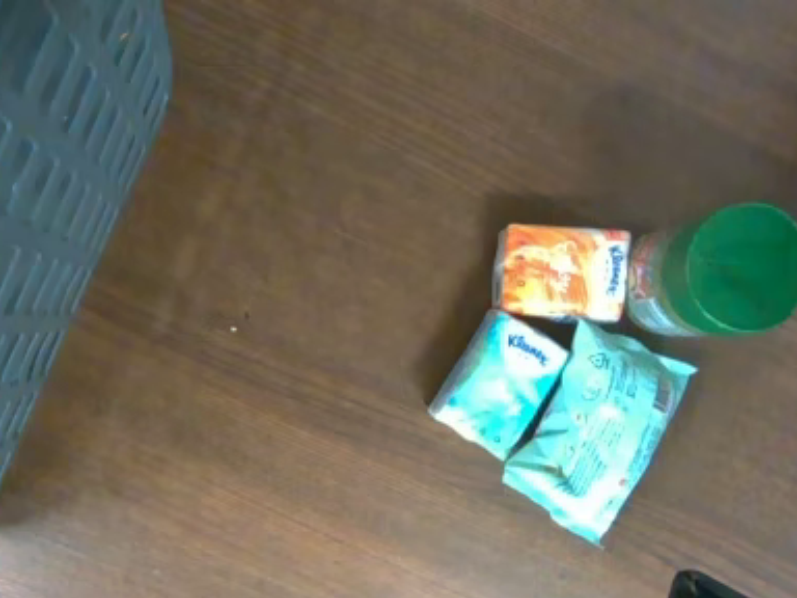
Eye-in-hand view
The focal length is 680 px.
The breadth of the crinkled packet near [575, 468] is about 63 mm.
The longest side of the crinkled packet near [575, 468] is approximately 114 mm.
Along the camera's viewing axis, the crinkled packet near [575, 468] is 384 mm out.
